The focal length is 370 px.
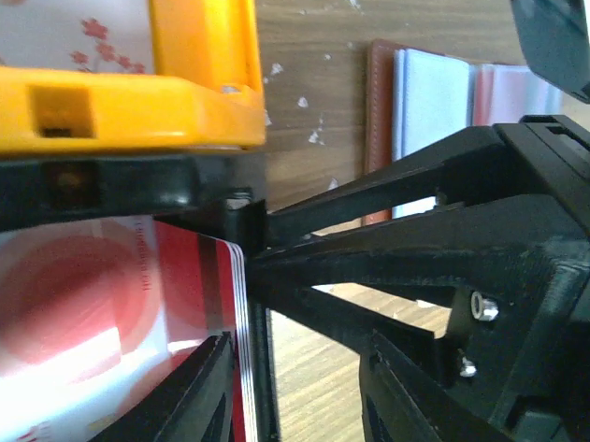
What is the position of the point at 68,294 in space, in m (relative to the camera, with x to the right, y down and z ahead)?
(-0.069, 0.022, 0.110)

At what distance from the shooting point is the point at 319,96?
16.5 cm

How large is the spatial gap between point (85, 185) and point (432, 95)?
183 millimetres

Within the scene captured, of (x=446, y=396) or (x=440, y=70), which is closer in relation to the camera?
(x=446, y=396)

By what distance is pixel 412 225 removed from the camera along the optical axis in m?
0.089

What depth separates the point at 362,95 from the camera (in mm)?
179

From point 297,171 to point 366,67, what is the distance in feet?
0.208

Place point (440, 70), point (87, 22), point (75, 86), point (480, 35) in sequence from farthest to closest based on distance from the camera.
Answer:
point (480, 35) > point (440, 70) > point (87, 22) > point (75, 86)

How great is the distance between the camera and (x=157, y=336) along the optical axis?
0.128 metres

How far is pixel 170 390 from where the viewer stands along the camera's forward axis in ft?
0.211

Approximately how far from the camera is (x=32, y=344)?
0.106 meters

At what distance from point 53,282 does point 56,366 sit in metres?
0.026

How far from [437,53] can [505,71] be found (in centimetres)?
5.0

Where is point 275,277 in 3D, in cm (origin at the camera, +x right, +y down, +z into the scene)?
(-0.6, 1.6, 10.6)

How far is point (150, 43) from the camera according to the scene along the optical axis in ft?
0.375

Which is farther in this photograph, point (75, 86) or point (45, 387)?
point (45, 387)

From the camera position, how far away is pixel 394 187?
0.115 m
